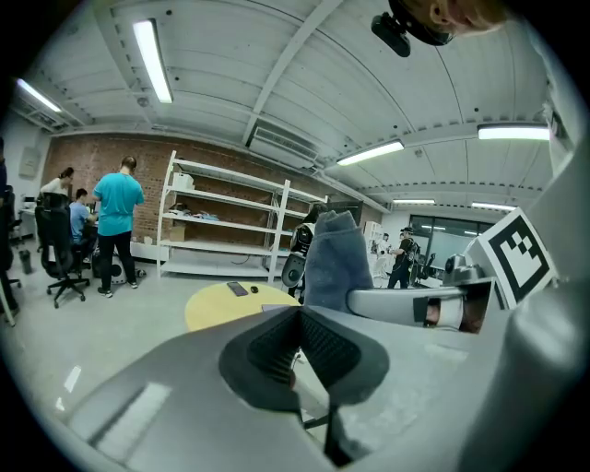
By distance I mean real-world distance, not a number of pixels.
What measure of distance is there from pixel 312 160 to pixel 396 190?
8.161 ft

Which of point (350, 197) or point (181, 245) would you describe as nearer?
point (181, 245)

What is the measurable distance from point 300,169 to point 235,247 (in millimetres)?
2253

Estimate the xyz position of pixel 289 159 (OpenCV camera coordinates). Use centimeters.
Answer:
(-13.6, -163.3, 266.2)

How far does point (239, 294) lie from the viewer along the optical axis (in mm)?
726

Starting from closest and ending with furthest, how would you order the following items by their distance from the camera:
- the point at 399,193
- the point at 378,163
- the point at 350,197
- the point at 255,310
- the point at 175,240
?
the point at 255,310, the point at 175,240, the point at 378,163, the point at 399,193, the point at 350,197

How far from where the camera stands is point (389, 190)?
3378mm

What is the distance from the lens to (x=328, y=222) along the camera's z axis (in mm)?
140

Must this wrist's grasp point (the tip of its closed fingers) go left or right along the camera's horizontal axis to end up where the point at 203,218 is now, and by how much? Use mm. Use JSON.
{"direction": "left", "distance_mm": 1522}

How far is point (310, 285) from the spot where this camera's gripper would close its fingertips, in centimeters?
4.3

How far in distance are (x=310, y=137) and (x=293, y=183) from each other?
3.796ft

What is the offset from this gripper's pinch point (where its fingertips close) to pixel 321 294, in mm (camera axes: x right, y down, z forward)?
(19, 8, 33)

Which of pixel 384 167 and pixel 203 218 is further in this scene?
pixel 384 167

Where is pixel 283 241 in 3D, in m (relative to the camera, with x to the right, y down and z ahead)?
(-0.301, 0.107, 3.197)

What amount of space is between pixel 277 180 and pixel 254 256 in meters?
1.781

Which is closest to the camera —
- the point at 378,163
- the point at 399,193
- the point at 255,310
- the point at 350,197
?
the point at 255,310

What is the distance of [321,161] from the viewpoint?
302.0cm

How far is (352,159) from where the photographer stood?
2.072 m

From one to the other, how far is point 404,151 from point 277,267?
11.276 ft

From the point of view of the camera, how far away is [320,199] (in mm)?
2814

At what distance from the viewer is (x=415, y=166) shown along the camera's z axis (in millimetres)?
2132

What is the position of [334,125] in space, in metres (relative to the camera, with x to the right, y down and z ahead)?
(0.597, -1.773, 1.816)

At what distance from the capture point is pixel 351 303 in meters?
0.132

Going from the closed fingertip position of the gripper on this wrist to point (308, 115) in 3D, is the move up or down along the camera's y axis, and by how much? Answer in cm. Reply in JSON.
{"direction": "up", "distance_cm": 190.3}

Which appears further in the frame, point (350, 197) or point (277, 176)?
point (350, 197)

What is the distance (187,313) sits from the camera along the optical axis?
45.0cm

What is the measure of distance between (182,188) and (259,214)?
154.0cm
